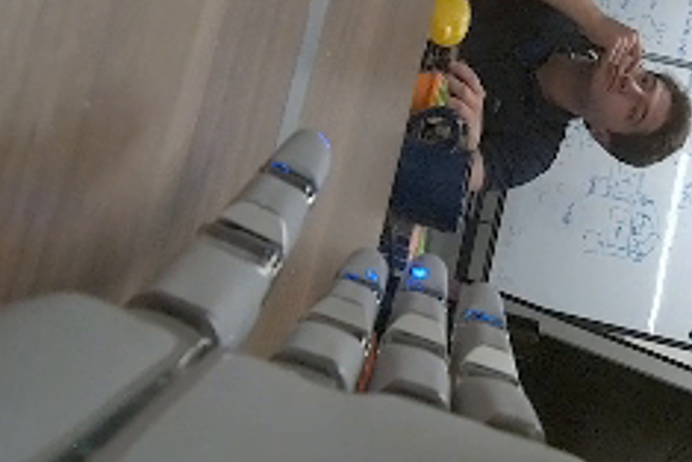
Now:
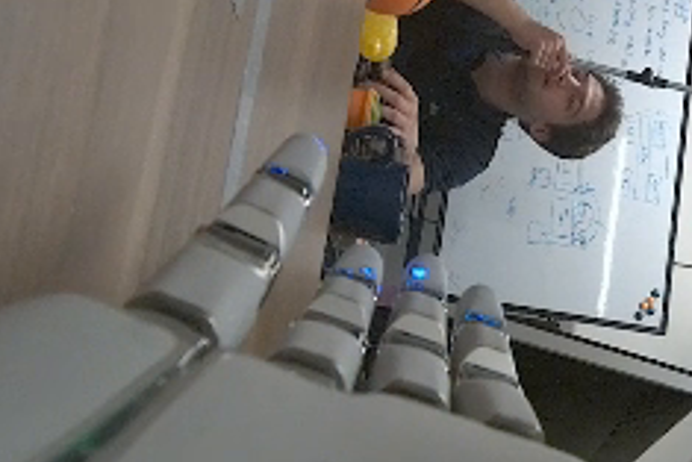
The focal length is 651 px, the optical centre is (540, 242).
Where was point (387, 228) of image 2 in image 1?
[447, 216]
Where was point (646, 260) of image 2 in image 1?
out of view
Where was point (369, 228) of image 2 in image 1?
[429, 214]
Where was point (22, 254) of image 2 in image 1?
[12, 144]
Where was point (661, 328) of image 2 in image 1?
out of view
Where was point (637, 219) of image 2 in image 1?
out of view
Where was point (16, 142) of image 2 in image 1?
out of view
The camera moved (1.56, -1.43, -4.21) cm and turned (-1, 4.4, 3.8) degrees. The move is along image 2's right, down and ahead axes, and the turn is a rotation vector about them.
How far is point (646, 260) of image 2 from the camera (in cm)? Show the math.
In image 1: out of view, so can't triangulate
Depth by eye ≈ 215.5 cm
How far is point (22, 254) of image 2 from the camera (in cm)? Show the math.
In image 1: (12, 144)
Lens distortion: small, but non-square pixels can throw off triangulation
Depth by eye ≈ 15.2 cm
